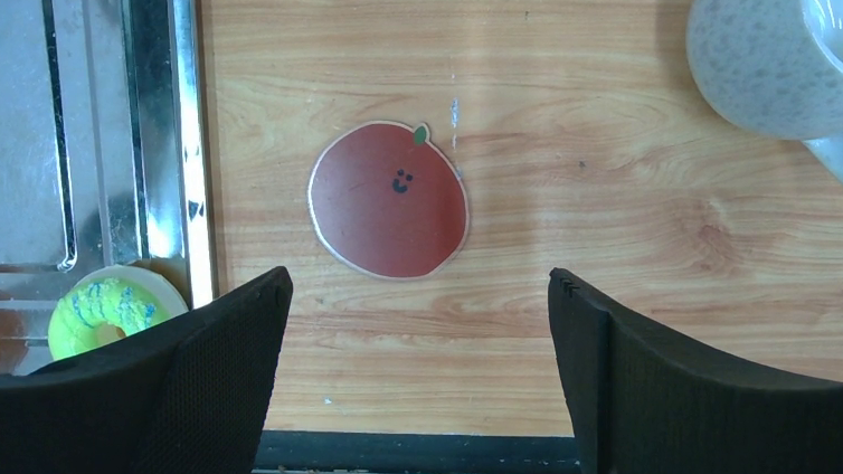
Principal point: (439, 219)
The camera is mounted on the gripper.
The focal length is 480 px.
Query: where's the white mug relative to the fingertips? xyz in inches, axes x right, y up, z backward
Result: (5.1, 3.1, -0.5)
